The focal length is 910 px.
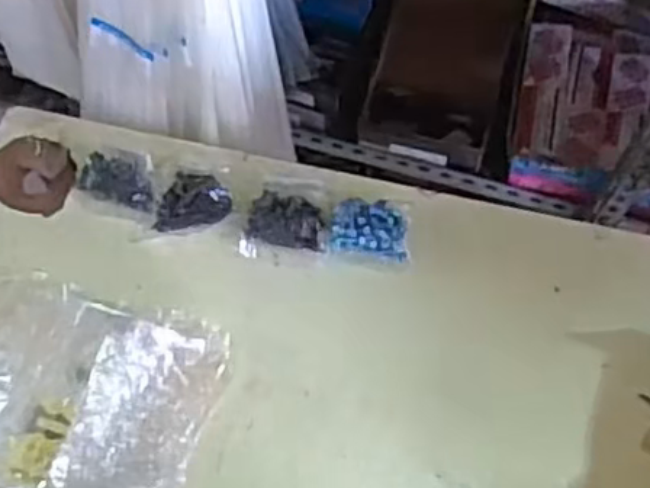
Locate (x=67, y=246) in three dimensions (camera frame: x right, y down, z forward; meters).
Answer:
(-0.209, 0.002, 0.732)

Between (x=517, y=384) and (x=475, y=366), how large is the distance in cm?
3.3

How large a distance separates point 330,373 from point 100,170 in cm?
24.6

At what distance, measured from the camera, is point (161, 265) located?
0.72m

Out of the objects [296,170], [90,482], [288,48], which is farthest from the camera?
[288,48]

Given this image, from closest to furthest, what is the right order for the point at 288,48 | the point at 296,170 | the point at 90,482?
the point at 90,482
the point at 296,170
the point at 288,48

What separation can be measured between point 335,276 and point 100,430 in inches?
8.30

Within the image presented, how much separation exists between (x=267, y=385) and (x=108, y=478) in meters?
0.13

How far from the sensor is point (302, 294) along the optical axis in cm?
71.2

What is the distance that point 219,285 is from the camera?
0.72 metres

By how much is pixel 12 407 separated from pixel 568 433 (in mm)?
402

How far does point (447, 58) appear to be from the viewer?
110.5 centimetres

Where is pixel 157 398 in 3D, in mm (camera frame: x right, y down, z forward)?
(-118, 109, 642)

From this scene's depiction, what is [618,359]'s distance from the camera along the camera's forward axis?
698 millimetres

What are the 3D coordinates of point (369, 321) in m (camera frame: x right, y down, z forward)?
(0.033, 0.059, 0.706)

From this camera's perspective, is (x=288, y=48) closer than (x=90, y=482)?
No

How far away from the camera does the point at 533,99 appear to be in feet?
3.12

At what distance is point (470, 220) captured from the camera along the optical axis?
729 mm

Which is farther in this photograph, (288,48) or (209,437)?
(288,48)

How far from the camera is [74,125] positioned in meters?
0.77

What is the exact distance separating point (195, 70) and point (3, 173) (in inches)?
7.42

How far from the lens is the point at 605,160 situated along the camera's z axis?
0.94m
